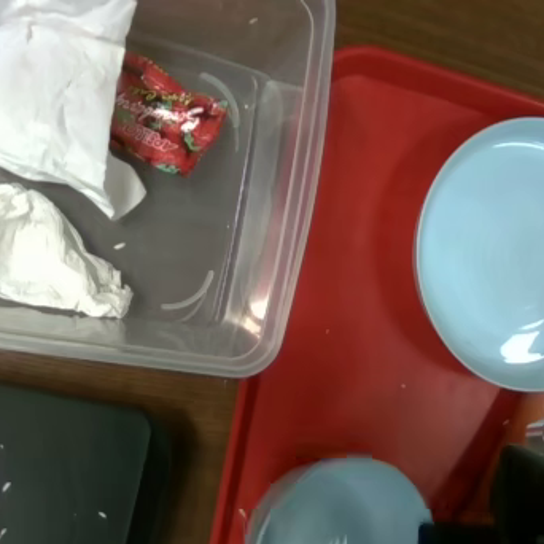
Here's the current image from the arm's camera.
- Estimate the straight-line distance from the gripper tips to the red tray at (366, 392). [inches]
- The red tray at (366, 392) is 10.4 inches away.
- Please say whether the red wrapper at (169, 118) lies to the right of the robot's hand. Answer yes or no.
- No.
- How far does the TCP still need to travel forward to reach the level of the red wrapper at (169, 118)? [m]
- Still 0.238 metres.
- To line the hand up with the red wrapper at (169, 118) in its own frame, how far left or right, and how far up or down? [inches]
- Go 1.7 inches left and 1.1 inches up.
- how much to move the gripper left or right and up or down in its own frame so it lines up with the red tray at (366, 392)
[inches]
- Shift 3.2 inches right and 5.6 inches down.
